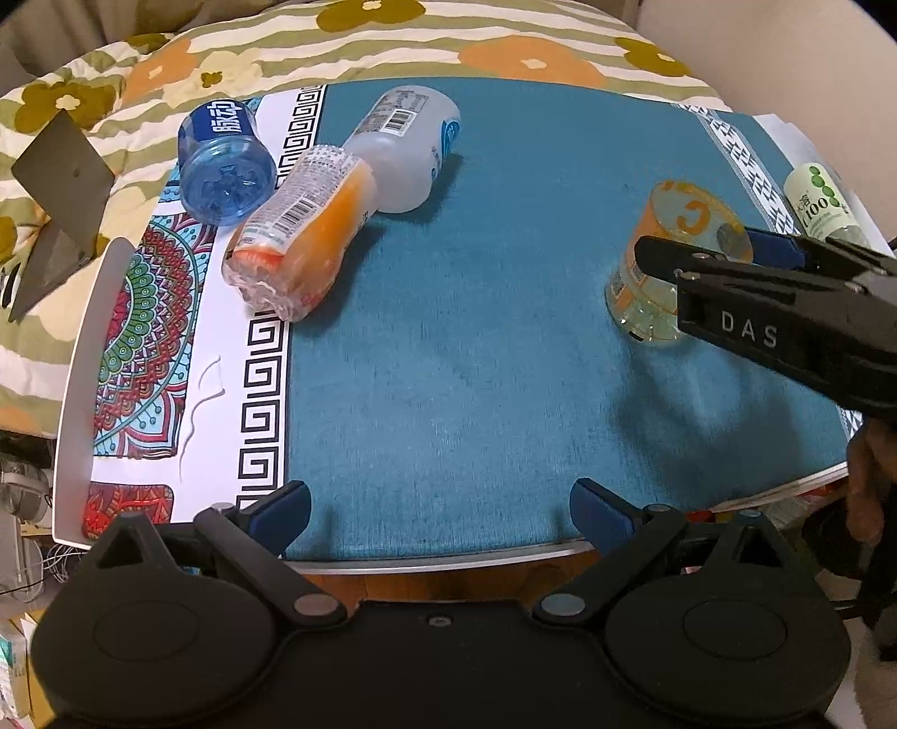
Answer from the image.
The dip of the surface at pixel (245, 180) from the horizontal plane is 82°.
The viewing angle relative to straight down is 23°.
